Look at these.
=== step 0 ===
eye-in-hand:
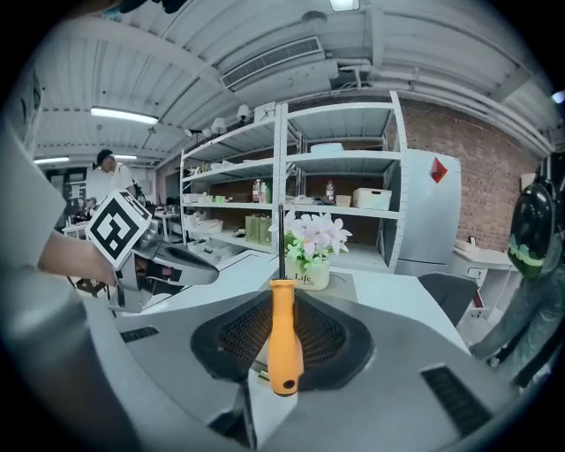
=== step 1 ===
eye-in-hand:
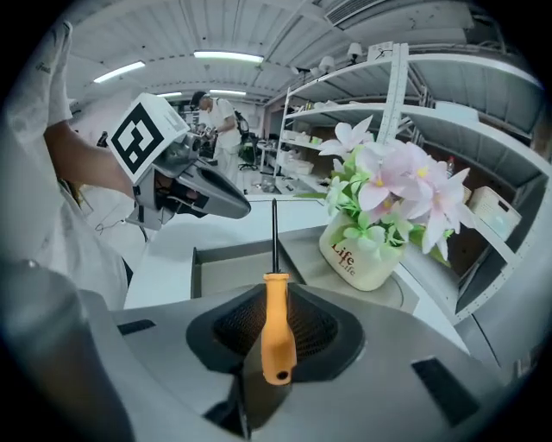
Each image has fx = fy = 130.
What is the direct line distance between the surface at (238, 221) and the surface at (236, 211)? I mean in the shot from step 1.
16.8 cm

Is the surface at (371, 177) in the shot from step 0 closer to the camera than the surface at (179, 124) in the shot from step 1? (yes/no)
no

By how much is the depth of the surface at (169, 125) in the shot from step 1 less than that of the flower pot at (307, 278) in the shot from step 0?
21.0 cm

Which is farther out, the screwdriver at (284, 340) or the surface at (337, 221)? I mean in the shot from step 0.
the surface at (337, 221)

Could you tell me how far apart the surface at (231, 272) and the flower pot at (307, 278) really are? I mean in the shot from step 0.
30.0 cm

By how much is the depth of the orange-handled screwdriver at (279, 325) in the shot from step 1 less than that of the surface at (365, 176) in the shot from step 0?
122.5 cm

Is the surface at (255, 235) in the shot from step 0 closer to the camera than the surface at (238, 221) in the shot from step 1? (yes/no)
no

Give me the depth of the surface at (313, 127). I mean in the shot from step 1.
213.3 cm

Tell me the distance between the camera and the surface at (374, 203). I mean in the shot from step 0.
84.0 cm

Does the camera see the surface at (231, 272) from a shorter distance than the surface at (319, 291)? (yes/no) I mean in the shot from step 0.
no

